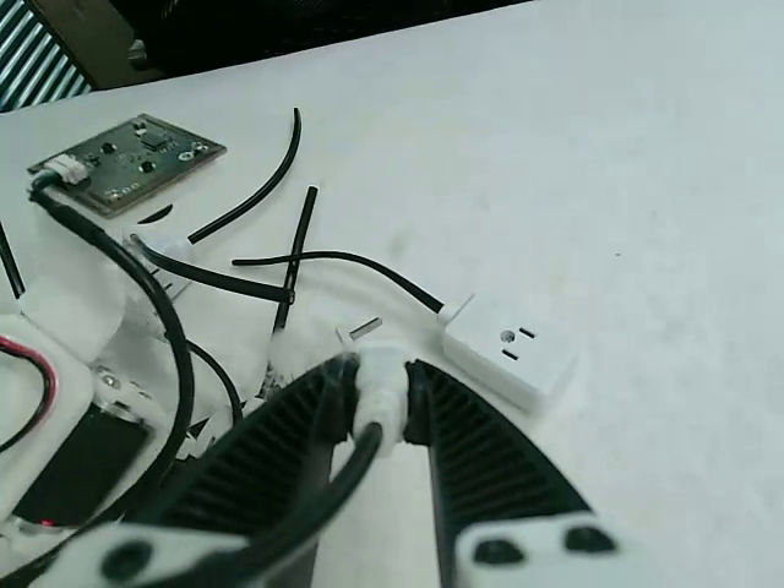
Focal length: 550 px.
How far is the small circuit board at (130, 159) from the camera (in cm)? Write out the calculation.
Actual size ≈ 8.3 cm
Edges: (69, 195), (184, 129)
Size in pixels = √((184 - 69)² + (195 - 129)²) = 133 px
Depth = focal length · actual size / size in pixels = 550 · 8.3 / 133 = 34.3 cm
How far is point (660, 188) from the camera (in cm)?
26.4
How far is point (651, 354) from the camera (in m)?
0.221
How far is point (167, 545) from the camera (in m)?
0.072
